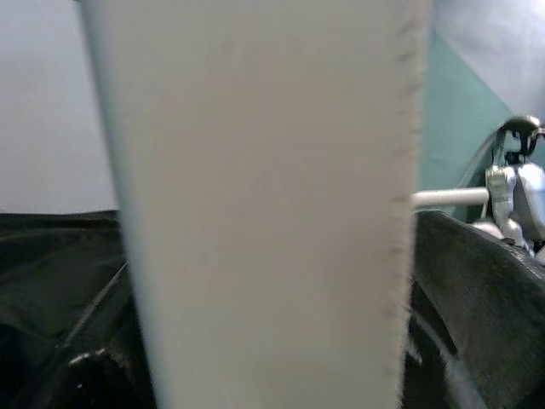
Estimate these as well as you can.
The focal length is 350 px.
camera-to-spot at (488, 251) distance (mm) = 71
est. distance the spot at (457, 354) to the spot at (514, 316) (mm) = 16
distance from the spot at (231, 369) to the spot at (488, 251) (mm) = 56
measured depth of the spot at (451, 256) (mm) = 78
depth of the spot at (514, 316) (mm) = 62
the spot at (513, 318) distance to camera (mm) = 62
